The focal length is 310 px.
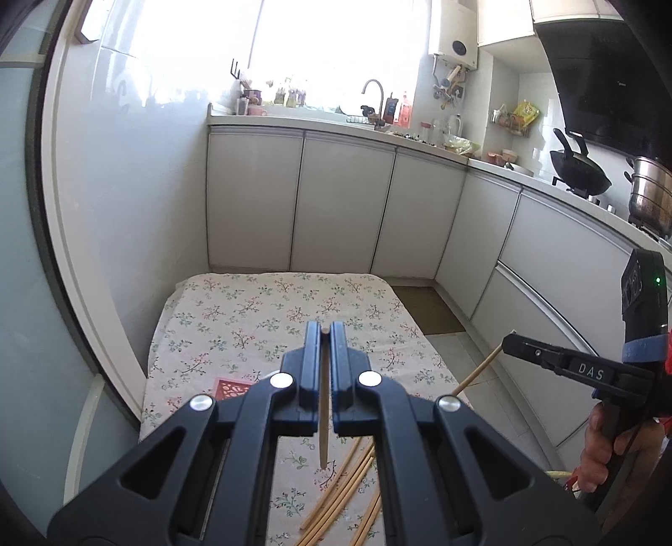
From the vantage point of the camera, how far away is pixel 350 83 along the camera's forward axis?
1225 mm

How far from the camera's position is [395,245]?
1.231 m

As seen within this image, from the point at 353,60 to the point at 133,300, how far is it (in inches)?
67.36

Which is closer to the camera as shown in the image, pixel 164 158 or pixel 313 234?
pixel 164 158

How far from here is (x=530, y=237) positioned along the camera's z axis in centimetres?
71.5

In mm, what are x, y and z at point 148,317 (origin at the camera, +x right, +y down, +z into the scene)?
(-462, 142, 563)

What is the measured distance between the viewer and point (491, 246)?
932mm

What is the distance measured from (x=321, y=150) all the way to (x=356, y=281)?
56.3 centimetres

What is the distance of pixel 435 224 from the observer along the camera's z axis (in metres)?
1.204

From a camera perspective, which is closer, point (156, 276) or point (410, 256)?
point (156, 276)

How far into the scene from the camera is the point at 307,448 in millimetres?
314

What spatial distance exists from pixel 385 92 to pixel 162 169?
1.447m

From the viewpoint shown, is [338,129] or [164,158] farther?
[338,129]

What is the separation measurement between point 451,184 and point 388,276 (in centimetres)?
57.4

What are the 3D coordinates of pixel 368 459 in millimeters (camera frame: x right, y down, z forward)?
(67, 294, 303)

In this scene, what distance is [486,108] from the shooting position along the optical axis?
45.34 inches

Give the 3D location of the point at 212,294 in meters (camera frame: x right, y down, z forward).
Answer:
(-0.279, 0.077, 0.610)

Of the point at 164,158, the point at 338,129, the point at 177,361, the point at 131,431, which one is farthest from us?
the point at 338,129

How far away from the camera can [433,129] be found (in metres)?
1.385

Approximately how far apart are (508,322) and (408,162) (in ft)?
2.616

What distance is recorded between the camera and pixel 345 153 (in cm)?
99.2

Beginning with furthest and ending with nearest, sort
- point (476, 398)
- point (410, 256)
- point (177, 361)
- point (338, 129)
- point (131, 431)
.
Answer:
point (410, 256), point (338, 129), point (476, 398), point (177, 361), point (131, 431)

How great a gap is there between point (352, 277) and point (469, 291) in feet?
2.215
